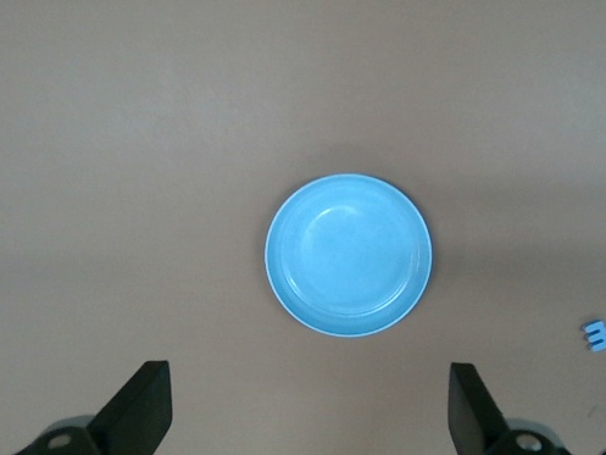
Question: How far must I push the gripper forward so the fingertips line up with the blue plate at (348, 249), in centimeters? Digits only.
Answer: 42.4

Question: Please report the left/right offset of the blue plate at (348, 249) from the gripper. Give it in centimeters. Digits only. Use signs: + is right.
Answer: 2.1

